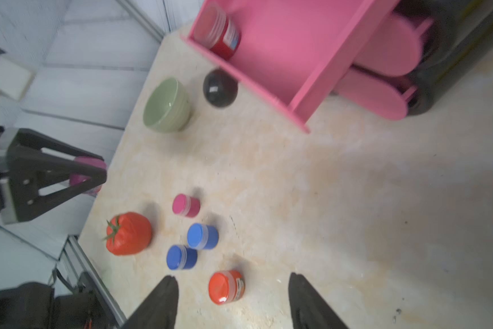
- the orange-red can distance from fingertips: 138 mm
